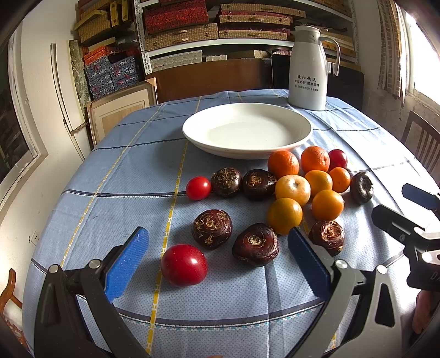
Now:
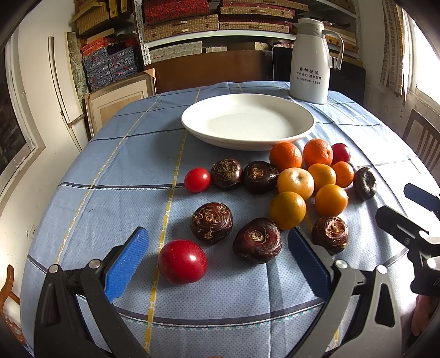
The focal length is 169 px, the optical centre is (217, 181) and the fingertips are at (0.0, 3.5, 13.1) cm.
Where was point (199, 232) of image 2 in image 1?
[200, 237]
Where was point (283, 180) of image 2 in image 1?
[280, 187]
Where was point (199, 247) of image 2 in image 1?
[199, 251]
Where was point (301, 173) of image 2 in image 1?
[298, 180]
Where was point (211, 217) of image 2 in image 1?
[211, 223]
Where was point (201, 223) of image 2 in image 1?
[202, 229]
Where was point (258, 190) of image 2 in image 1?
[256, 197]
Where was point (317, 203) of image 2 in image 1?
[314, 208]
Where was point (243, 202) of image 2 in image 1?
[242, 209]
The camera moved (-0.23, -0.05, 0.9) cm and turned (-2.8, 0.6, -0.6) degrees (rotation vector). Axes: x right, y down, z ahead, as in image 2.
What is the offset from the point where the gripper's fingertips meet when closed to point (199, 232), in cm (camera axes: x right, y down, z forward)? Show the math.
Match in image 1: (200, 237)
Lens distortion: small
Corrected for the turn = (200, 237) rotated by (2.8, -0.6, 0.6) degrees = (198, 228)
Shift in y = 228 - 232 = -4 px, too small to triangulate
Estimated depth ≈ 14.9 cm
Right of the camera ≈ -1.7 cm
Down from the camera ≈ 4.6 cm
From the fingertips = (right, down, depth) - fingertips = (-1.7, 4.6, 14.9) - (0.0, 3.5, 13.1) = (-1.7, 1.1, 1.8) cm
If I closed now, would that point be between the fingertips? maybe
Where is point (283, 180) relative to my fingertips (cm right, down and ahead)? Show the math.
Match in image 1: (280, 187)
Lens distortion: small
Corrected for the turn = (280, 187) rotated by (2.8, -0.6, 0.6) degrees = (278, 179)
Shift in x = 278 - 283 = -5 px, too small to triangulate
Estimated depth ≈ 17.2 cm
Right of the camera ≈ 7.1 cm
Down from the camera ≈ -0.1 cm
From the fingertips = (right, down, depth) - fingertips = (7.1, -0.1, 17.2) - (0.0, 3.5, 13.1) = (7.1, -3.6, 4.1) cm
If I closed now, would that point be between the fingertips? no
